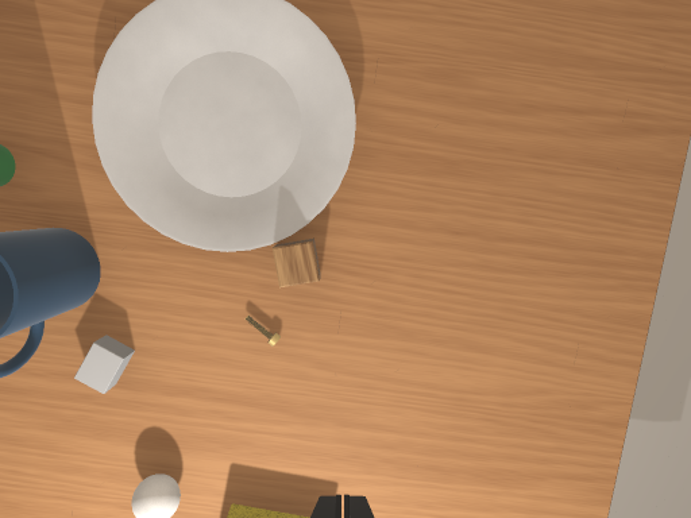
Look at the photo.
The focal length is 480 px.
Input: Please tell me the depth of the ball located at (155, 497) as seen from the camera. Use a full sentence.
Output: The estimated depth of the ball located at (155, 497) from the camera is 405mm.
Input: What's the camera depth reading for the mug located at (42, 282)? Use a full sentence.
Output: The camera is separated from the mug located at (42, 282) by 334mm.
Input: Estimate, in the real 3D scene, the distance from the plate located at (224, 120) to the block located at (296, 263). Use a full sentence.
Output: The plate located at (224, 120) and the block located at (296, 263) sit about 135mm from each other.
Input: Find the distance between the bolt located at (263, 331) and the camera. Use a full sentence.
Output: The distance between the lens and the bolt located at (263, 331) is 420mm.
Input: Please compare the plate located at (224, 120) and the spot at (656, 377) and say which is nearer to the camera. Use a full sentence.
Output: Out of the plate located at (224, 120) and the spot at (656, 377), closest to the camera is the plate located at (224, 120).
